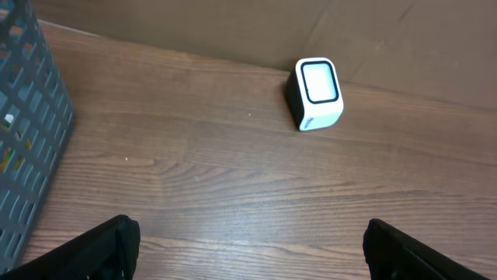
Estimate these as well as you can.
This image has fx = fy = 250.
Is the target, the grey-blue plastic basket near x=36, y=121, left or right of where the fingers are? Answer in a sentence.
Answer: Compared with the jaws, the grey-blue plastic basket near x=36, y=121 is off to the left.
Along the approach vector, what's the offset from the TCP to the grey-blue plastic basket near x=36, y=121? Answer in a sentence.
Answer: The fingertips would come level with the grey-blue plastic basket near x=36, y=121 after a forward move of 7.9 in.
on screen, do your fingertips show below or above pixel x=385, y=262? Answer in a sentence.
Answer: The fingertips appear above pixel x=385, y=262 in the camera image.
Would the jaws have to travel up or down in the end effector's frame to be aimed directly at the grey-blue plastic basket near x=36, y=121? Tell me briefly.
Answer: Go down.
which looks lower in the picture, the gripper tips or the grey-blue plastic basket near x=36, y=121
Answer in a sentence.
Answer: The gripper tips are lower in the picture.
